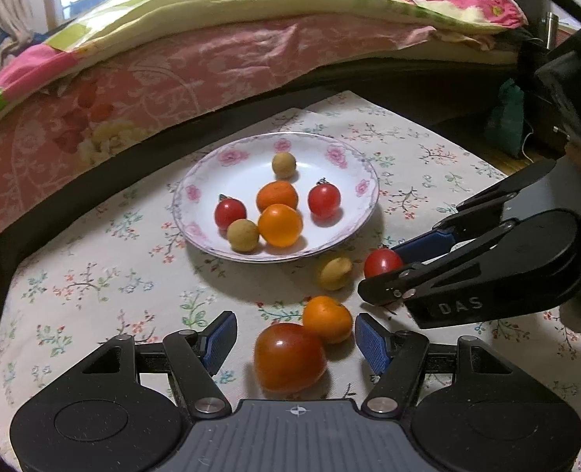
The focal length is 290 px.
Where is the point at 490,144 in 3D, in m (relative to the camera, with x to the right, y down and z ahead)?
(0.746, -0.355, 0.877)

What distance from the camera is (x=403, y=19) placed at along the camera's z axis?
40.7 centimetres

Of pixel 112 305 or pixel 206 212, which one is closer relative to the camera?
pixel 112 305

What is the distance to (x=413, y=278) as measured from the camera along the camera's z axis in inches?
5.25

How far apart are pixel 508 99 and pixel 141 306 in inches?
44.96

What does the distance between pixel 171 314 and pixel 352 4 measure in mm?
489

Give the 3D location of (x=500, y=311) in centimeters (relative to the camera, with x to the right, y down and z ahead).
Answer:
(7.9, 2.7, 8.7)

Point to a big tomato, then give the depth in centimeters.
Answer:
(290,357), 13.9 centimeters

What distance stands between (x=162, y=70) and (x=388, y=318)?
0.334m

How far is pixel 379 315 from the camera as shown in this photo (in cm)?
18.9

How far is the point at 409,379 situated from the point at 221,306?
159 mm

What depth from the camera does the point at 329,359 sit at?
6.71 inches

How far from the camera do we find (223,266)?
0.228m

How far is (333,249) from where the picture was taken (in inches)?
9.24

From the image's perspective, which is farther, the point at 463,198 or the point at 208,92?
the point at 208,92

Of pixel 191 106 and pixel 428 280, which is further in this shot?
pixel 191 106

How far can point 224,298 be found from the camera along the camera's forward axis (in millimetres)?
208

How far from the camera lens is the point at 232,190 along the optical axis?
28.0cm
